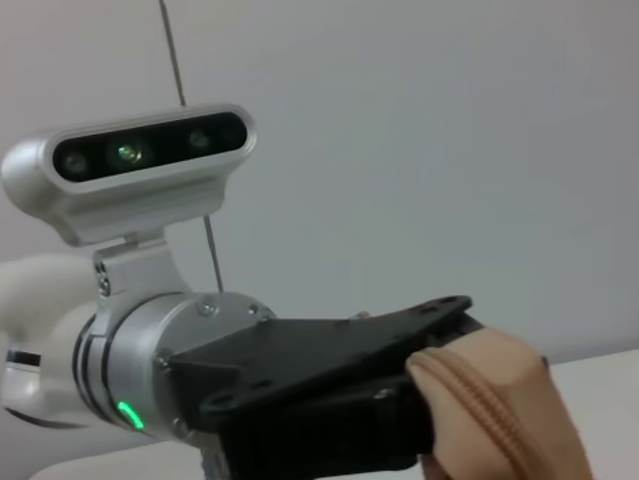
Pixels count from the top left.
Input: Kindly provide the distance between point (x=506, y=422) and point (x=256, y=194). Answer in m.
Output: 0.52 metres
Input: Depth estimate for point (x=173, y=330), please. Answer in m.
Output: 0.27 metres
Input: Depth ordering question: point (x=506, y=422) in front of point (x=256, y=194) relative to the camera? Reply YES or NO.
Output: YES
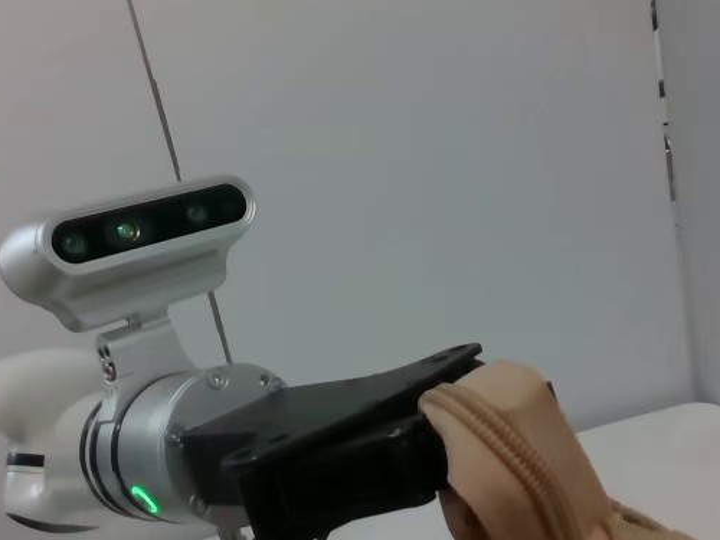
Input: Kindly provide the distance between point (x=56, y=104) and point (x=522, y=154). Answer in m.
Output: 0.36 metres
Input: Depth estimate for point (x=522, y=154), please. Answer in m.
Output: 0.72 metres
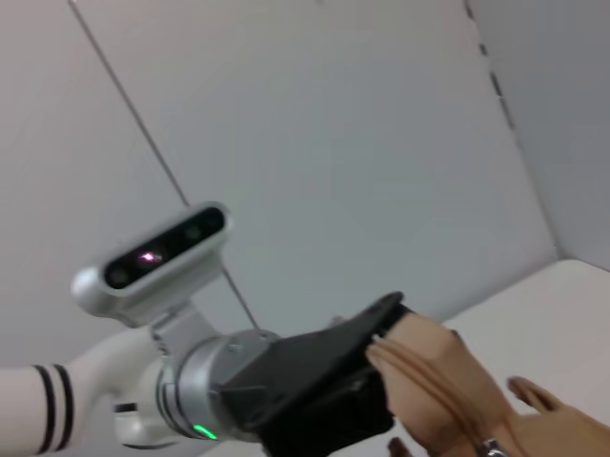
Input: Kindly provide the distance between point (x=213, y=118) and point (x=136, y=30). Answer in m.
Output: 0.12 metres
Input: Depth estimate for point (x=8, y=377), please. Answer in m.
Output: 0.36 metres
